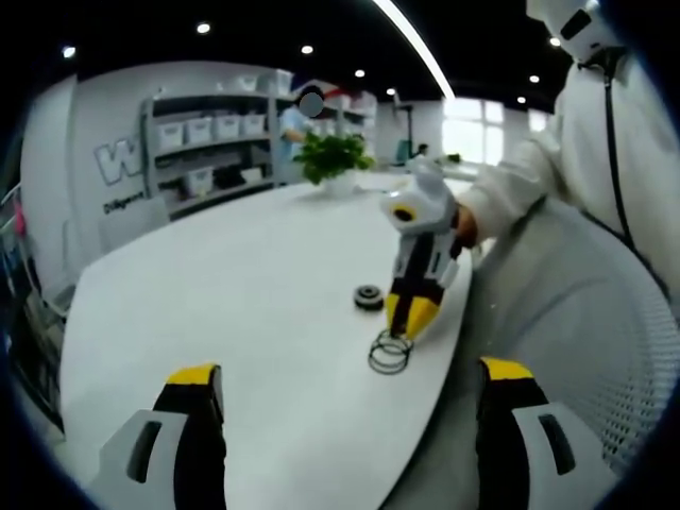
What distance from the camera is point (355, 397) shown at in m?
0.187

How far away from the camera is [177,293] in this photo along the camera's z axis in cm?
34.2

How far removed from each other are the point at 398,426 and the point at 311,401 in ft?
0.279

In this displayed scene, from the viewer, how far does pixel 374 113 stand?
3.990 m

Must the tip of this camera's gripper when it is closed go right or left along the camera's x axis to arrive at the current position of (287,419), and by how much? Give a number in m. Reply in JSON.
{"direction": "left", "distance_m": 0.056}

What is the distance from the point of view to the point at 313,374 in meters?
0.214

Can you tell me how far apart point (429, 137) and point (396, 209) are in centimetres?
532.5

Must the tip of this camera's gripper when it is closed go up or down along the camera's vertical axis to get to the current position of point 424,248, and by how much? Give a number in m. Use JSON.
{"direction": "up", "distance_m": 0.074}

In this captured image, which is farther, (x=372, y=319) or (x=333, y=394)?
(x=372, y=319)

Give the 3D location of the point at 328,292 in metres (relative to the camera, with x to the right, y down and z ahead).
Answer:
(-0.025, 0.050, 0.347)

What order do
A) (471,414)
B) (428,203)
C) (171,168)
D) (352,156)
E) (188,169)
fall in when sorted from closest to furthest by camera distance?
(471,414) → (428,203) → (352,156) → (171,168) → (188,169)

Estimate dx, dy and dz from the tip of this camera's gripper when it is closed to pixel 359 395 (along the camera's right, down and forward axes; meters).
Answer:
(0.010, 0.071, 0.073)

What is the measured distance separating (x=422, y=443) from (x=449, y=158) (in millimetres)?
4433

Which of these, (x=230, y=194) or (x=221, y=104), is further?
(x=230, y=194)

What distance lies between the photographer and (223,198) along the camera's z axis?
7.877 ft

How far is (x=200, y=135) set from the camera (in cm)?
160.0

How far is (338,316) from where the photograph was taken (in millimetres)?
298

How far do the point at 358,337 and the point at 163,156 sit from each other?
2.374m

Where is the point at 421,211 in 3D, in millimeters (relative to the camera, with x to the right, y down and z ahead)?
(82, -52, 231)

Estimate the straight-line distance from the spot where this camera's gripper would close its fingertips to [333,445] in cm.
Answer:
10.1

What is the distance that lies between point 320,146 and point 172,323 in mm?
865

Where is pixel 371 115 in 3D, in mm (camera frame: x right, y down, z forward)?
(531, -2967, 3927)

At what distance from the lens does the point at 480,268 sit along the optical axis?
0.384 m

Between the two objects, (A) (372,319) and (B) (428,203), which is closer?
(B) (428,203)

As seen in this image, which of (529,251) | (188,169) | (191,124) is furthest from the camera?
(188,169)

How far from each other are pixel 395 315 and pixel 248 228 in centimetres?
56.5

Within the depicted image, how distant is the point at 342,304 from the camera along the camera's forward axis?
1.047 ft
